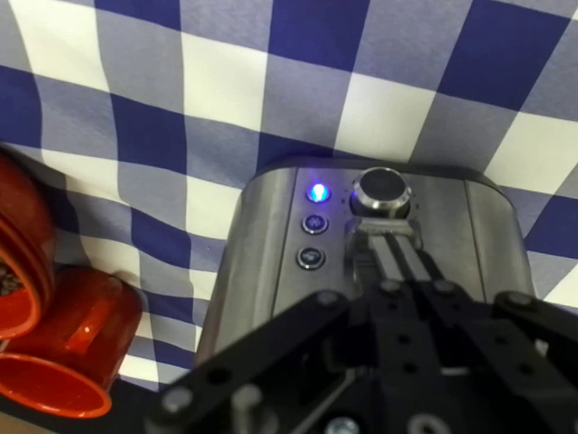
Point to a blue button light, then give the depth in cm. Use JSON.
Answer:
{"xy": [318, 192], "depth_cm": 19.9}

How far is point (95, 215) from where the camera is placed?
0.987 ft

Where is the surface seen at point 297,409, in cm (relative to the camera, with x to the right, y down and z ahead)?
(0.2, 4.8, 10.9)

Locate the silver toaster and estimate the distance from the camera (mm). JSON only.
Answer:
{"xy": [451, 222], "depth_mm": 191}

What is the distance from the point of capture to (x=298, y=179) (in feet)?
0.682

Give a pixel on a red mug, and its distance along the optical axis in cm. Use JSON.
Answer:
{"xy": [83, 337], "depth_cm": 30.1}

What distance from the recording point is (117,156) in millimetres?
261

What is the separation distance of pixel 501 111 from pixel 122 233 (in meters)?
0.246

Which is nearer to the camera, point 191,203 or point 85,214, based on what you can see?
point 191,203

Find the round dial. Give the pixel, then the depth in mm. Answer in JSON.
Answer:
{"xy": [382, 187], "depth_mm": 186}

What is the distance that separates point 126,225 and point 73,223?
0.040m

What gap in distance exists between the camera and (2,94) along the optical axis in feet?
0.797

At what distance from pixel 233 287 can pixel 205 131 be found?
0.096 m

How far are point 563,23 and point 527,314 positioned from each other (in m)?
0.130

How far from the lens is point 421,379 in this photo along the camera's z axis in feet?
0.276

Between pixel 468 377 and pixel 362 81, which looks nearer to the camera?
pixel 468 377

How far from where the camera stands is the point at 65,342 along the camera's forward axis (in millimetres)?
294

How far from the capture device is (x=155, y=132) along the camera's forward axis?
0.245 meters

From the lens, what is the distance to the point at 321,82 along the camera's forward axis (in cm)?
20.9

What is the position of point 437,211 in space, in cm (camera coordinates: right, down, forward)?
(6.6, -0.2, 19.5)

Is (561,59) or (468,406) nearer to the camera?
(468,406)
